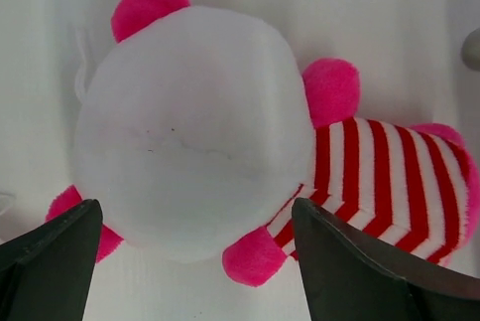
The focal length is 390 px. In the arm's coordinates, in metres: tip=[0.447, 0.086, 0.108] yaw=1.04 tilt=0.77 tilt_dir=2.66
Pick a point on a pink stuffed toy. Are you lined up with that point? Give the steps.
Pink stuffed toy: pixel (404, 184)
Going straight down, the gripper lands at: (196, 202)
Gap right in the image ~ 0.091 m
Gap up in the image ~ 0.006 m
Image right, in the arm's axes = (cos(yaw), sin(yaw)) = (cos(1.04), sin(1.04)) = (0.506, 0.862)
Image up, in the arm's axes = (-sin(yaw), cos(yaw)) = (-0.862, 0.506)
Move = gap right * image right + gap up * image up = 0.091 * (0.506, 0.862) + 0.006 * (-0.862, 0.506) = (0.041, 0.081) m
New position = tip + move = (0.447, 0.086) + (0.041, 0.081) = (0.488, 0.167) m
Length of the move = sqrt(0.041**2 + 0.081**2) = 0.091 m
Lined up (within 0.02 m)? 0.091 >= 0.02, so no
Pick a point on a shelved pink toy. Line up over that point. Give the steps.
Shelved pink toy: pixel (203, 133)
Going straight down, the gripper lands at: (196, 202)
Gap right in the image ~ 0.003 m
Gap up in the image ~ 0.028 m
Image right, in the arm's axes = (cos(yaw), sin(yaw)) = (cos(1.04), sin(1.04)) = (0.506, 0.862)
Image up, in the arm's axes = (-sin(yaw), cos(yaw)) = (-0.862, 0.506)
Move = gap right * image right + gap up * image up = 0.003 * (0.506, 0.862) + 0.028 * (-0.862, 0.506) = (-0.023, 0.017) m
New position = tip + move = (0.447, 0.086) + (-0.023, 0.017) = (0.424, 0.103) m
Length of the move = sqrt((-0.023)**2 + 0.017**2) = 0.029 m
Lined up to begin with (within 0.02 m)? 0.029 >= 0.02, so no
